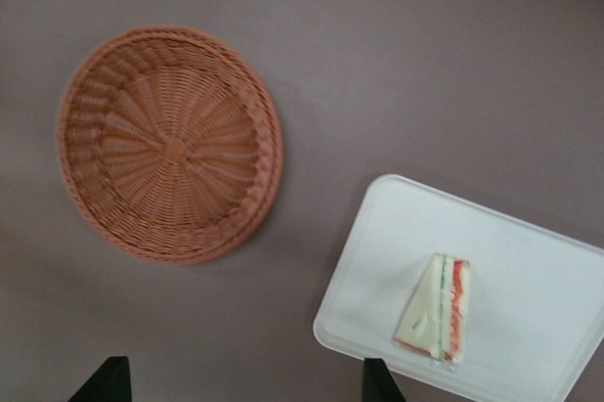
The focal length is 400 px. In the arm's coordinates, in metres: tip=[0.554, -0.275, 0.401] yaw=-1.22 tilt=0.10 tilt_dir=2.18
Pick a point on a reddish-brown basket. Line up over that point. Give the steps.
Reddish-brown basket: pixel (170, 143)
Spot straight below the gripper: (296, 219)
Offset right in the picture ≈ -0.168 m
Offset up in the picture ≈ 0.104 m
Picture right, in the arm's axes = (cos(yaw), sin(yaw)) = (cos(-1.22), sin(-1.22)) = (0.344, -0.939)
Picture up, in the arm's axes = (-sin(yaw), cos(yaw)) = (0.939, 0.344)
Move = offset right * picture right + offset up * picture up = -0.168 * (0.344, -0.939) + 0.104 * (0.939, 0.344) = (0.040, 0.194) m
Goal = tip + move = (0.554, -0.275) + (0.040, 0.194) = (0.594, -0.081) m
Distance to move = sqrt(0.040^2 + 0.194^2) = 0.198 m
Already lined up (within 0.02 m)? 0.198 >= 0.02, so no
